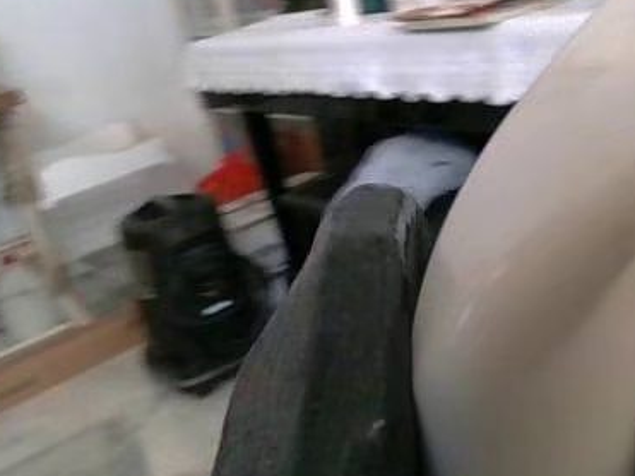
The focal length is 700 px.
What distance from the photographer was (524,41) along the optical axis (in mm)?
847

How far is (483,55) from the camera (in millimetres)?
900

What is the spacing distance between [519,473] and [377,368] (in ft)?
0.051

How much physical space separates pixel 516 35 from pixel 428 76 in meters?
0.163

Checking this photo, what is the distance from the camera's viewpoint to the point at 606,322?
57 mm

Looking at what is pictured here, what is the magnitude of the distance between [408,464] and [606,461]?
1.8 cm

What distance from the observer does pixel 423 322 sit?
6.2cm

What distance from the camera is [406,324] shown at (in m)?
0.064

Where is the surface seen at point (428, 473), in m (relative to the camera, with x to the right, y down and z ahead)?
(0.010, 0.021, 0.062)

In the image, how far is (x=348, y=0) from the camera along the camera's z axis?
1218 mm

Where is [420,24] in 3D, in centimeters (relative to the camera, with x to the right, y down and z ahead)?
(15.1, -31.4, 97.4)

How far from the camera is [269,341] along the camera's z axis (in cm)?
6.7

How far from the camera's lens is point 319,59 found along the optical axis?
46.53 inches

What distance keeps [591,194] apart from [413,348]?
0.89 inches

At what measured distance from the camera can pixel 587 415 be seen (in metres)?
0.058

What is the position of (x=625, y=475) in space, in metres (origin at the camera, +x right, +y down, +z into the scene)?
(0.028, 0.021, 0.060)
